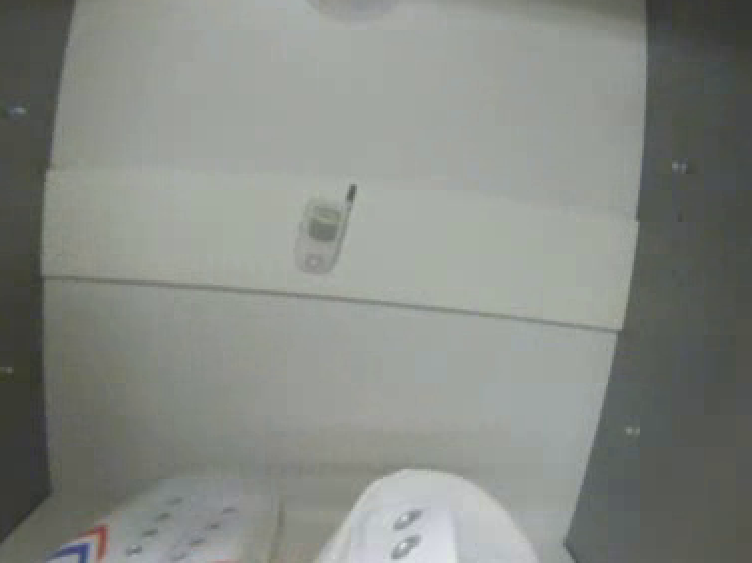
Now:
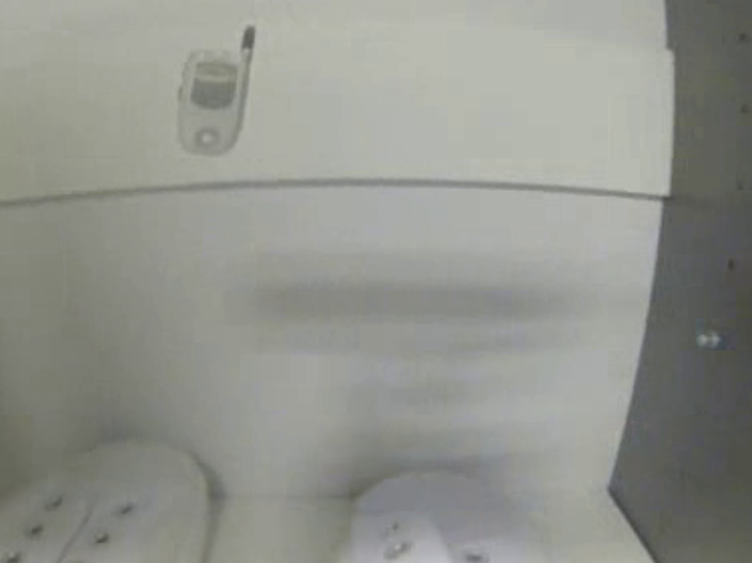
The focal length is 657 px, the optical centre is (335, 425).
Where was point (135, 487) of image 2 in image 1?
[227, 499]
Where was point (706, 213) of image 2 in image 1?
[642, 341]
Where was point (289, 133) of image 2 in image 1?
[371, 267]
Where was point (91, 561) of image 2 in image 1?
[207, 538]
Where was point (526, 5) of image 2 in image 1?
[541, 187]
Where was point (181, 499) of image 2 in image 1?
[264, 509]
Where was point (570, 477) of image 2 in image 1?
[537, 526]
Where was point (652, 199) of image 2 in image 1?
[610, 331]
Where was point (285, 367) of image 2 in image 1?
[343, 427]
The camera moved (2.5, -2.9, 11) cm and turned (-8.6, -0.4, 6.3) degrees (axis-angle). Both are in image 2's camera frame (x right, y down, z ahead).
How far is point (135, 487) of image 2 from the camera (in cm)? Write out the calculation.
Same point in image 1: (227, 499)
Lens distortion: too large to triangulate
Depth by eye: about 24.9 cm
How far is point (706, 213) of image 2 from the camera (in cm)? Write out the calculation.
Same point in image 1: (642, 341)
Lens distortion: too large to triangulate
Depth by eye: about 19.3 cm
